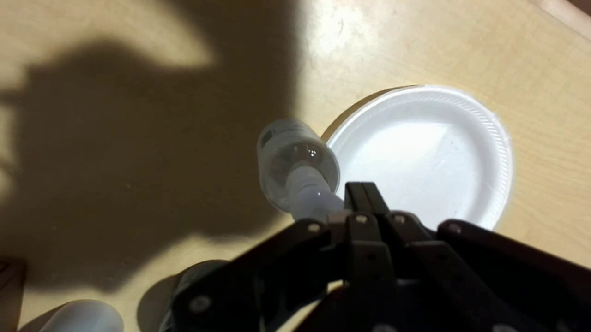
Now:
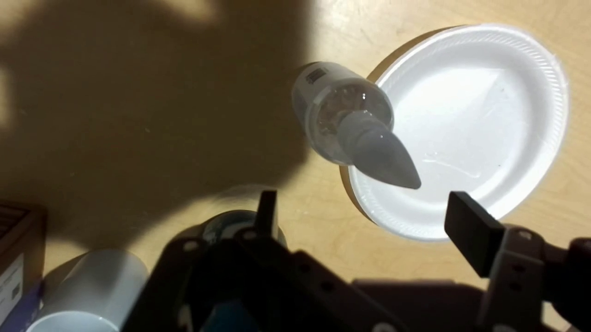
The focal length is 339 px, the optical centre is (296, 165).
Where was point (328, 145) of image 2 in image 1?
[279, 198]
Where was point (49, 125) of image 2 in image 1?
[35, 183]
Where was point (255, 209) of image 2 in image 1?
[229, 259]
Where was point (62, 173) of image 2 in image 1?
[44, 227]
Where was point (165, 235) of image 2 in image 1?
[142, 286]
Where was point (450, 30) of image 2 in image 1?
[396, 90]
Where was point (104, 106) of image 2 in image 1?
[87, 165]
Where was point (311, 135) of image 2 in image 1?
[264, 188]
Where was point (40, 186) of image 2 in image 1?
[23, 240]
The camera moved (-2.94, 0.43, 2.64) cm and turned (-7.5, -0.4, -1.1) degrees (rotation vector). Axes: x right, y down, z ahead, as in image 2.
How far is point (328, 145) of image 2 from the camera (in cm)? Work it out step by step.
Same point in image 1: (279, 198)
Lens distortion: small
Corrected for the turn = (279, 198) rotated by (7.5, 0.4, 1.1) degrees = (281, 153)
Parallax in x = 281 - 328 = -47 px
Pixels from centre = 281 - 296 = -15 px
Depth = (focal length * move right - pixels from centre * move ahead) / parallax = (339 * (-2.94) - (-15) * 2.64) / (-47) = (-996.66 - (-39.6)) / (-47) = -957.06 / (-47) = 20.4 cm
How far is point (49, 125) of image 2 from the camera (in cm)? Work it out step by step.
Same point in image 1: (35, 183)
Lens distortion: small
Corrected for the turn = (35, 183) rotated by (7.5, 0.4, 1.1) degrees = (38, 134)
Parallax in x = 38 - 49 = -11 px
Pixels from centre = 38 - 296 = -258 px
Depth = (focal length * move right - pixels from centre * move ahead) / parallax = (339 * (-2.94) - (-258) * 2.64) / (-11) = (-996.66 - (-681.12)) / (-11) = -315.54 / (-11) = 28.7 cm
